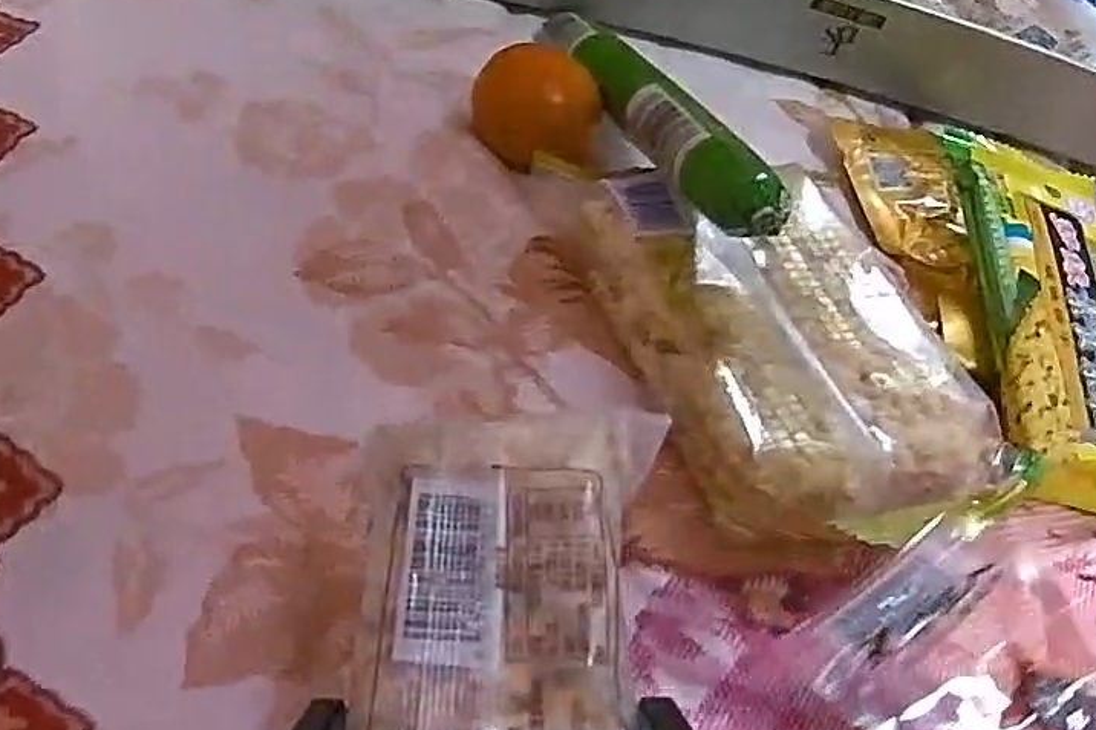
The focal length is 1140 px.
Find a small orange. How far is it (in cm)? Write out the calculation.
Location: (538, 98)
Opposite edges: (470, 108), (600, 101)
Size in the image = √((600 − 470)² + (108 − 101)²) = 130 px
True size ≈ 3.2 cm
Distance from the camera = focal length × true size ÷ size in the image = 1140 × 3.2 ÷ 130 = 28.1 cm
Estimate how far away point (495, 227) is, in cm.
26.4
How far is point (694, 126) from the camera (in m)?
0.239
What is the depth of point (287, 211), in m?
0.252
